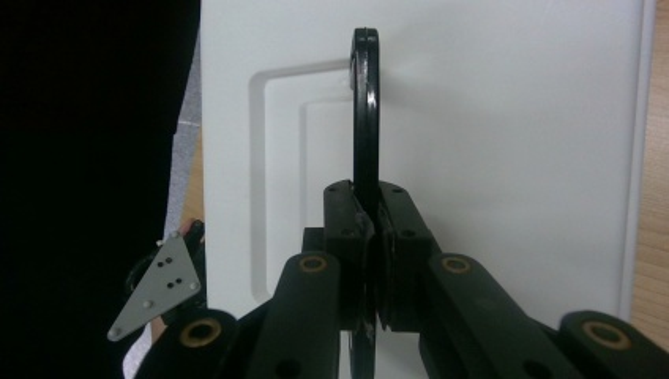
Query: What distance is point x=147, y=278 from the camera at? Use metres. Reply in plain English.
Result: The distance from the camera to point x=147, y=278 is 0.289 m.
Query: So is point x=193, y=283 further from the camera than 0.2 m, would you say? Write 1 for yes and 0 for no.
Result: 1
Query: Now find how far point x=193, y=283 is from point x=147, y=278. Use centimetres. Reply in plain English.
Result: Taking depth into account, point x=147, y=278 and point x=193, y=283 are 3.8 cm apart.
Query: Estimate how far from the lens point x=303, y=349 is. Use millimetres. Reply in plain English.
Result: The distance between the lens and point x=303, y=349 is 52 mm.
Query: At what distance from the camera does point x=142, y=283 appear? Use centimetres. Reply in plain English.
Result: Relative to the camera, point x=142, y=283 sits at a depth of 28.6 cm.
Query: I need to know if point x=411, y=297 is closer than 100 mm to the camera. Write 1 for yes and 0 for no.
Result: 1
